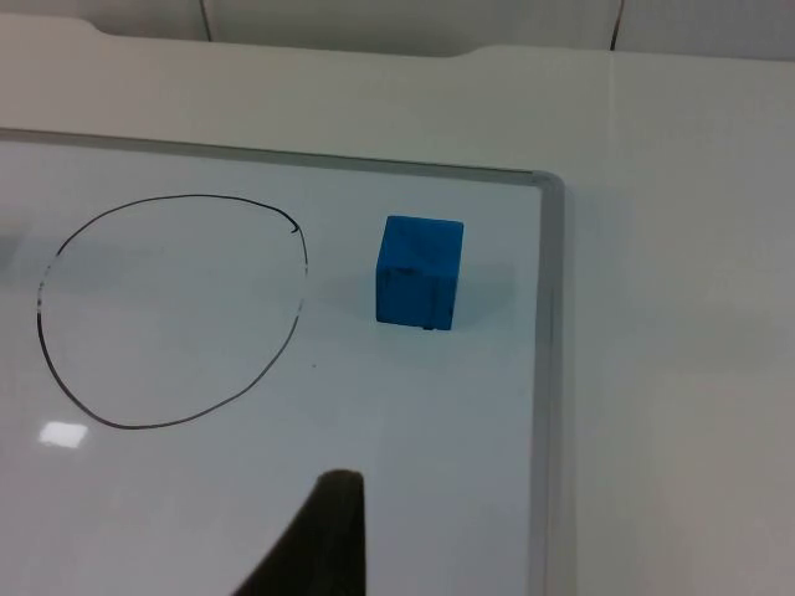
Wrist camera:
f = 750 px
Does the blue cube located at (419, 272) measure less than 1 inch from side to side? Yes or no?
No
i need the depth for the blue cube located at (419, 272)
45.2 centimetres
